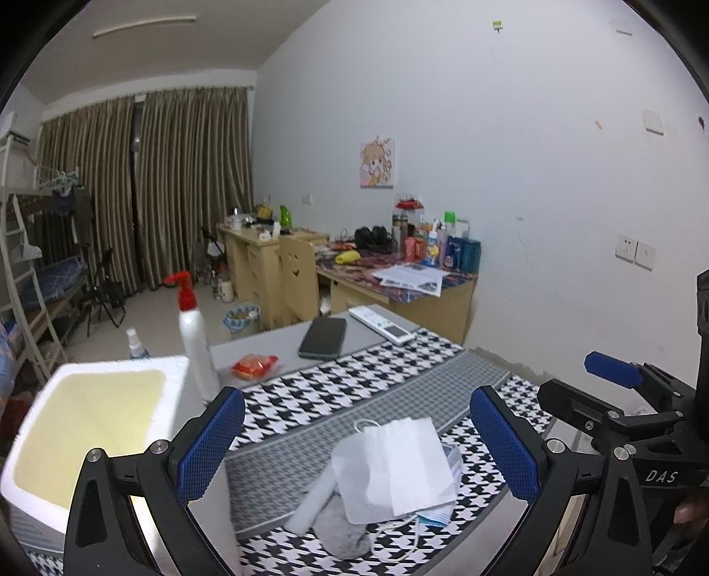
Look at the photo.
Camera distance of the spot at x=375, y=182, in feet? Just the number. 5.1
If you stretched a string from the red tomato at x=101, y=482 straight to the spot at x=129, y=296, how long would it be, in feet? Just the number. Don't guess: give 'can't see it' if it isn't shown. can't see it
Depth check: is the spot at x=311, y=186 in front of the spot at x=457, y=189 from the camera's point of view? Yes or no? No
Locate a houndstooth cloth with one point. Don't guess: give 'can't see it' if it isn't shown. x=355, y=377
